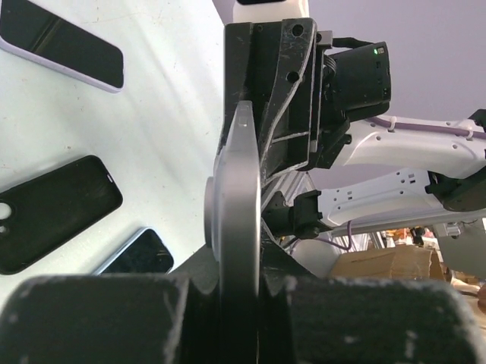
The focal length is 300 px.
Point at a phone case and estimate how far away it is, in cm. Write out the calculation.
Location: (57, 212)
Opposite edges: (28, 181), (66, 241)
Apparent size = sqrt((66 - 28)**2 + (241 - 181)**2) = 71 px
True size ~ 7.5 cm
Distance = focal length * true size / apparent size = 300 * 7.5 / 71 = 31.7 cm
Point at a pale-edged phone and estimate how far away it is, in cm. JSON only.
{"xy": [140, 254], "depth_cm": 39.3}
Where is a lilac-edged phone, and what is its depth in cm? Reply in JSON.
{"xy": [64, 45], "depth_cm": 37.5}
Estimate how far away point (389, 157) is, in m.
0.369
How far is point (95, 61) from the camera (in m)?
0.405
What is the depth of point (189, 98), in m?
0.562
